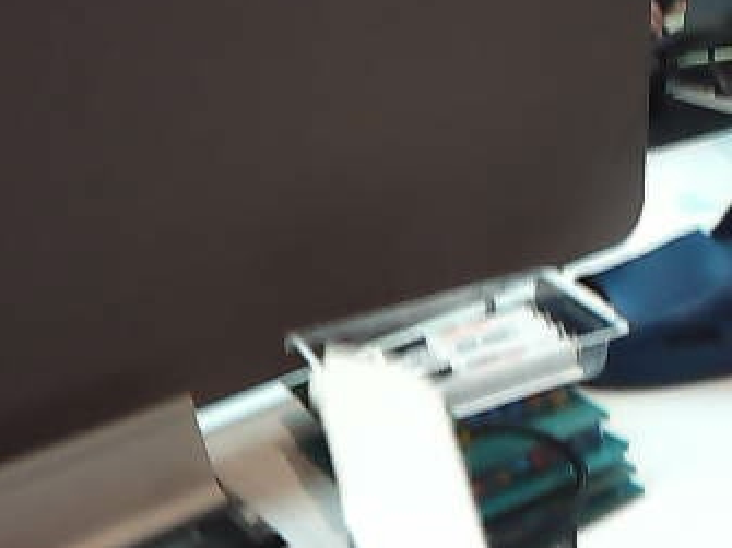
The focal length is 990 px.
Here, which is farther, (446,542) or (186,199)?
(186,199)

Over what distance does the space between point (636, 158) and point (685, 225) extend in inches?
5.83

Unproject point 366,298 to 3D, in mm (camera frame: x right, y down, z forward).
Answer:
(0, 17, 688)

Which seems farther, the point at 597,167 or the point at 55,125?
the point at 597,167

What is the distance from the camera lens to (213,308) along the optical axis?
62.7cm

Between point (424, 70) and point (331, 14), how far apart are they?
0.078 metres

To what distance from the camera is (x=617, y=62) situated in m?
0.750

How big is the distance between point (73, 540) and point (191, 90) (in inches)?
10.18

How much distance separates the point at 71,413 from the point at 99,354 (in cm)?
3.8

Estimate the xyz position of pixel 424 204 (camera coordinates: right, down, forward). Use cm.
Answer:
(4.1, -4.8, 69.2)

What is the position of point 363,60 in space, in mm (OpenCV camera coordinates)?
(0, -131, 632)

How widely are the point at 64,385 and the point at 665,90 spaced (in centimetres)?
94.6

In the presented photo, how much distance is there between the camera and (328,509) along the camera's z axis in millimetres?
571

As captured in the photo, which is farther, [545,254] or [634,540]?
[545,254]

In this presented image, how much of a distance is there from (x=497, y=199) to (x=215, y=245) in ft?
0.716

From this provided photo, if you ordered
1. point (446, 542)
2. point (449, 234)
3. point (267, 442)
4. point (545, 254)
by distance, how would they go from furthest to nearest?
point (545, 254) > point (449, 234) > point (267, 442) > point (446, 542)

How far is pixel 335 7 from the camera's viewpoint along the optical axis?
611mm

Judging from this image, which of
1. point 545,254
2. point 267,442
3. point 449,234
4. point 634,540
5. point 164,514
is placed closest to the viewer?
point 634,540

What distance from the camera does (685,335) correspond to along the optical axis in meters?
0.637

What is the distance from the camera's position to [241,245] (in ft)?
2.049

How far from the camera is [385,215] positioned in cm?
67.5

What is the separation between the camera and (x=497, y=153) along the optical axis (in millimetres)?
713

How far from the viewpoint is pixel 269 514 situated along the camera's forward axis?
57.4 centimetres
